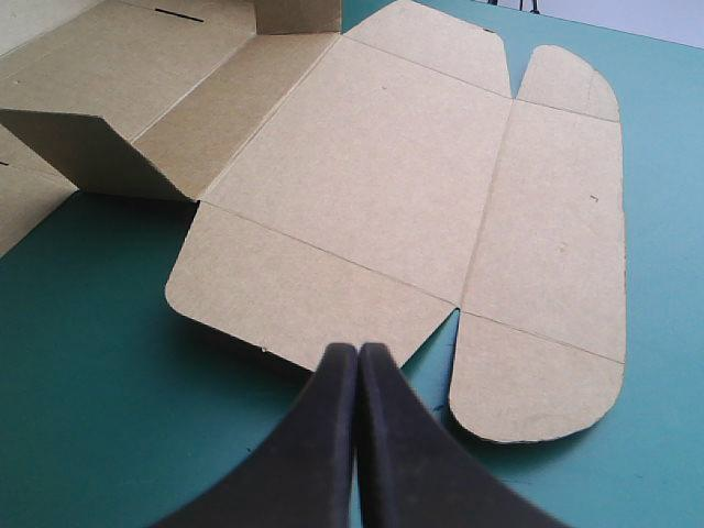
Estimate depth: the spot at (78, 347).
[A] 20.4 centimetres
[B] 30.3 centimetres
B
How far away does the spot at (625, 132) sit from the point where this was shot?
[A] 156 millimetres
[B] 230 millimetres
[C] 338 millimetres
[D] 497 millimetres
D
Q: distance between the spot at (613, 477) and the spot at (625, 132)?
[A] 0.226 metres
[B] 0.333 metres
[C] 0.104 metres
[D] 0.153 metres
B
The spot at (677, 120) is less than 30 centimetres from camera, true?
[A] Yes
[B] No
B
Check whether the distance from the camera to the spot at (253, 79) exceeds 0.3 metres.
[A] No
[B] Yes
B
